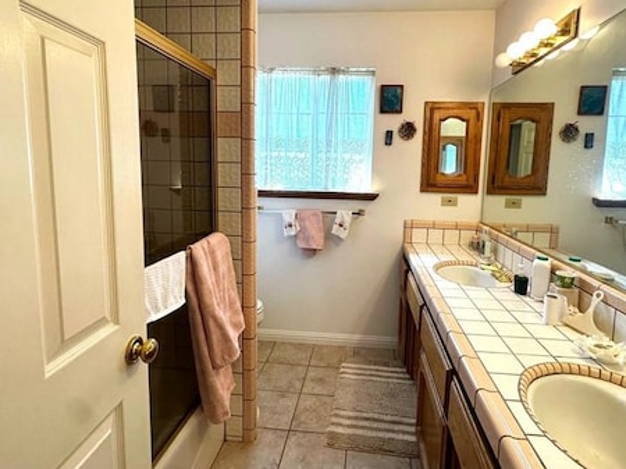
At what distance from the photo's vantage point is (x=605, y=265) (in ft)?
4.11

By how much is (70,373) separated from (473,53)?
2573 mm

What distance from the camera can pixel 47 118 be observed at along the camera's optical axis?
0.57m

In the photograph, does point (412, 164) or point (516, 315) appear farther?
point (412, 164)

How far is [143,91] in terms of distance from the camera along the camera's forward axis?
3.94ft

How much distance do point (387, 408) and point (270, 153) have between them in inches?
69.0

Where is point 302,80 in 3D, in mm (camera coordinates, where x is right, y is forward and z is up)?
(-65, 2412, 1072)

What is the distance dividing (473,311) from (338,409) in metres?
1.14

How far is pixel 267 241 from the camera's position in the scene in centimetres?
268

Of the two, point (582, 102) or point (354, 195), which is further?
point (354, 195)

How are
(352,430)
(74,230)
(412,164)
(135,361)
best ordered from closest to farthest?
(74,230)
(135,361)
(352,430)
(412,164)

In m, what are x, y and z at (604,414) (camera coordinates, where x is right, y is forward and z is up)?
(0.71, 0.88, -0.43)

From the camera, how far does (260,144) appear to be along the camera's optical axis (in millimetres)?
2517

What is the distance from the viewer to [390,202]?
2.48 meters

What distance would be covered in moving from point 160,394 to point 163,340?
0.19 metres

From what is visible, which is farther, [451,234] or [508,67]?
[451,234]

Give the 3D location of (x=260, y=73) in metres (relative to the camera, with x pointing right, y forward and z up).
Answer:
(-0.36, 2.46, 1.13)

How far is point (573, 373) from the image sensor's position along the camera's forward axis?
3.09 ft

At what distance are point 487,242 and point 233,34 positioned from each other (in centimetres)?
177

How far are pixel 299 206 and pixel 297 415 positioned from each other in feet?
4.20

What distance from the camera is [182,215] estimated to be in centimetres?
148

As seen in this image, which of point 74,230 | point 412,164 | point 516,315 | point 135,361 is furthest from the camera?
point 412,164

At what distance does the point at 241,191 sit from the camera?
158cm
